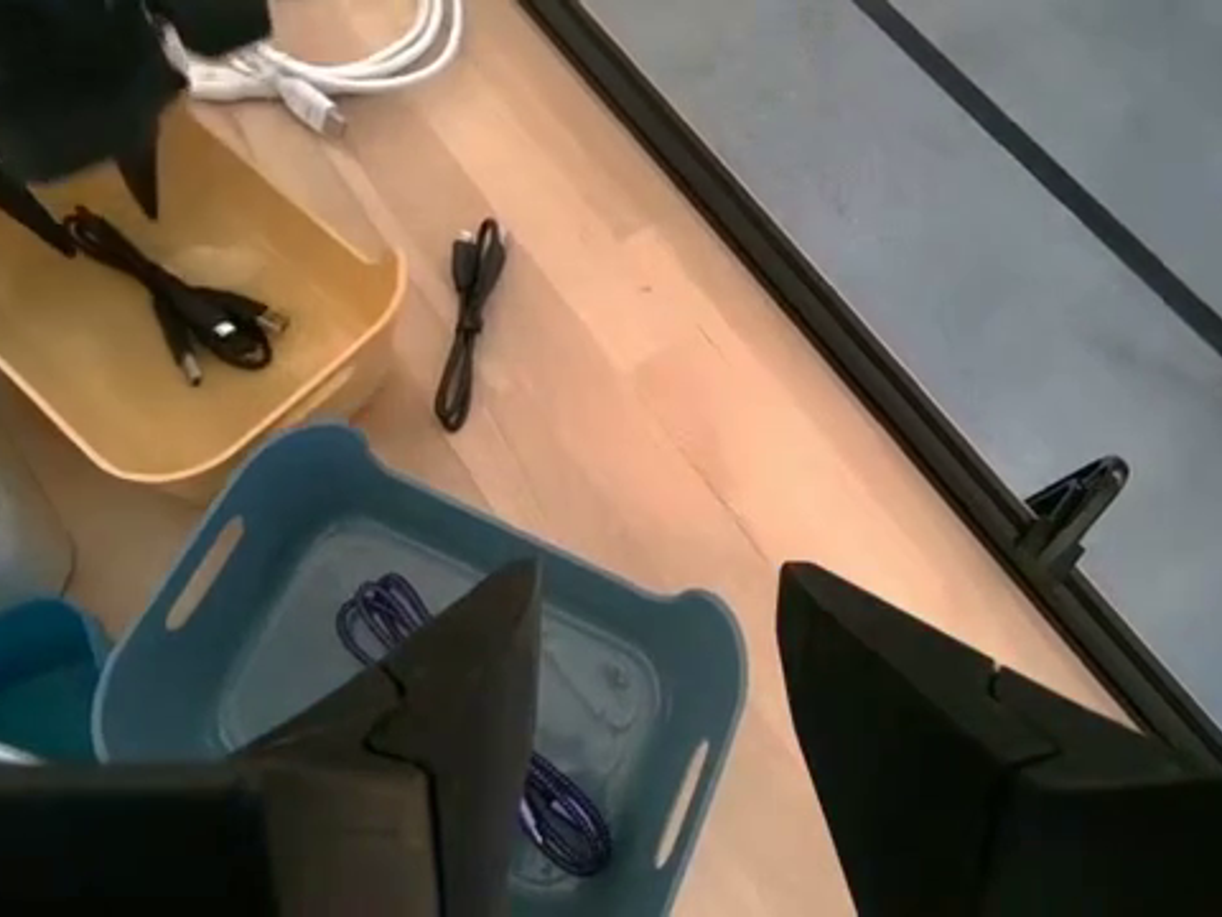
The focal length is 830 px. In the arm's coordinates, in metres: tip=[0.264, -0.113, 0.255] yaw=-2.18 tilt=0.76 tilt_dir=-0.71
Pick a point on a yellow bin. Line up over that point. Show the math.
Yellow bin: pixel (299, 345)
Where the gripper would land: (552, 735)
Error right in the image ≈ -0.131 m
Error up in the image ≈ 0.181 m
Image right, in the arm's axes = (cos(yaw), sin(yaw)) = (cos(-2.18), sin(-2.18)) = (-0.572, -0.820)
Image up, in the arm's axes = (-sin(yaw), cos(yaw)) = (0.820, -0.572)
Move = error right * image right + error up * image up = -0.131 * (-0.572, -0.820) + 0.181 * (0.820, -0.572) = (0.223, 0.004) m
Target = tip + move = (0.264, -0.113) + (0.223, 0.004) = (0.487, -0.109) m
Length of the move = sqrt(0.223^2 + 0.004^2) = 0.223 m
Already lined up (within 0.02 m)? 0.223 >= 0.02, so no
